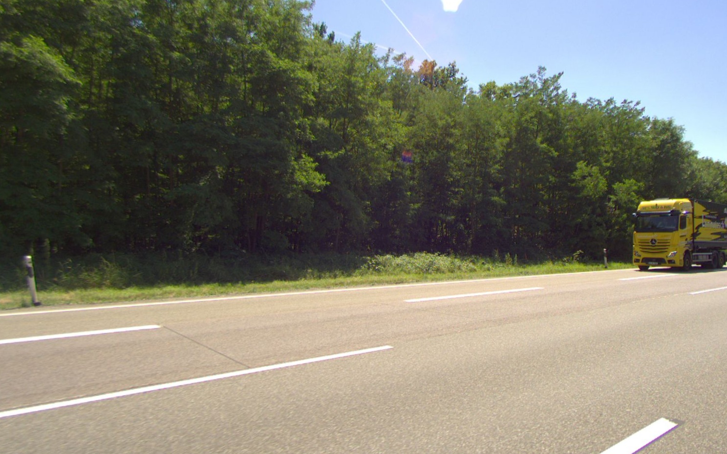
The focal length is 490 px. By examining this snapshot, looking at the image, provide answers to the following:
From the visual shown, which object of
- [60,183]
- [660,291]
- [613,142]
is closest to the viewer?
[660,291]

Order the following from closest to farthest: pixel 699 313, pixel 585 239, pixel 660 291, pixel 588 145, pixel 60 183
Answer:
1. pixel 699 313
2. pixel 660 291
3. pixel 60 183
4. pixel 585 239
5. pixel 588 145

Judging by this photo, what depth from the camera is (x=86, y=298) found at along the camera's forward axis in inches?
508

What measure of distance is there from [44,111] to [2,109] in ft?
5.15

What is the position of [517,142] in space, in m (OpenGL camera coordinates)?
(10.67, 5.64, -33.17)

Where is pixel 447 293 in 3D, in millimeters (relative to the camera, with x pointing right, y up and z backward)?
(2360, -1789, -13362)

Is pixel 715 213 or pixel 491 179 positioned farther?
pixel 491 179

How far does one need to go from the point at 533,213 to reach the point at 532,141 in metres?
6.43

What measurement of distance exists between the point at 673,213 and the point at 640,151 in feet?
51.4

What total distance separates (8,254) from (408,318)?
14.8 meters

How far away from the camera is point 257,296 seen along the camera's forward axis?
43.1 feet

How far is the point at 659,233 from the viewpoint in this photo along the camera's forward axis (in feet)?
84.7

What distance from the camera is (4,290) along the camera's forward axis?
13836 millimetres

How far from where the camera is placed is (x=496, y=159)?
33655mm

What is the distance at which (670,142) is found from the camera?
137 feet

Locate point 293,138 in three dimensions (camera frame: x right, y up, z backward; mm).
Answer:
(-3142, 3823, -22362)

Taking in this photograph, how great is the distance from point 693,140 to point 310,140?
38444mm

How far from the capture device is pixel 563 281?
56.9 feet

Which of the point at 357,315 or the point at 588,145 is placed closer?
the point at 357,315

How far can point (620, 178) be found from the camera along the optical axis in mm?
39630

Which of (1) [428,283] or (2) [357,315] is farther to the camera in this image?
(1) [428,283]

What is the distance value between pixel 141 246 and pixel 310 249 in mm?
7615

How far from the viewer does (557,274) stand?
20593 millimetres
